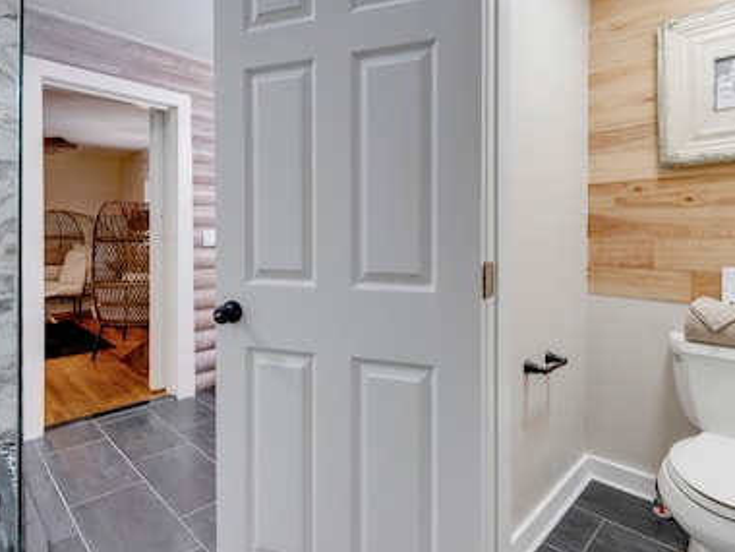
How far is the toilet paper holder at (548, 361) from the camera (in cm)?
165.3
